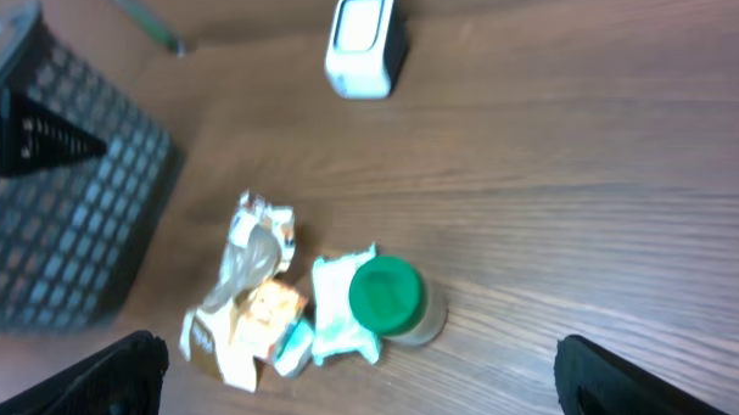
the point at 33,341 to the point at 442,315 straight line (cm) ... 73
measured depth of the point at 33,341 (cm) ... 68
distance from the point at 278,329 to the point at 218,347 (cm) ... 8
